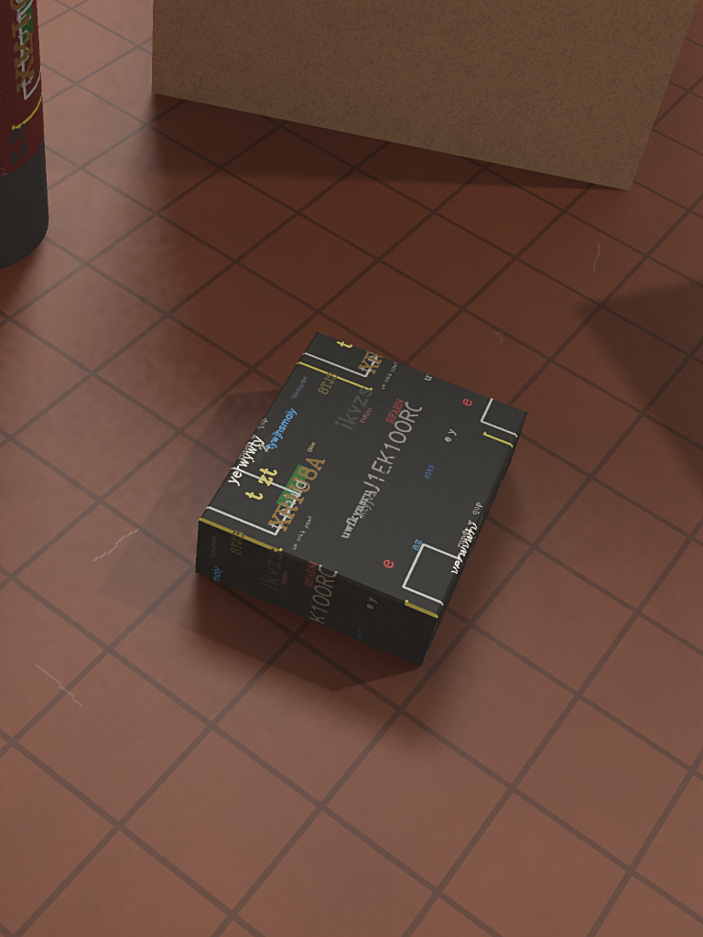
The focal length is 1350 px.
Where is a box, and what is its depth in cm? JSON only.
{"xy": [361, 497], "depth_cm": 39.7}
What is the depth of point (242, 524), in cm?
38.5
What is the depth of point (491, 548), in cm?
42.6
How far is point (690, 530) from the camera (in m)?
0.441
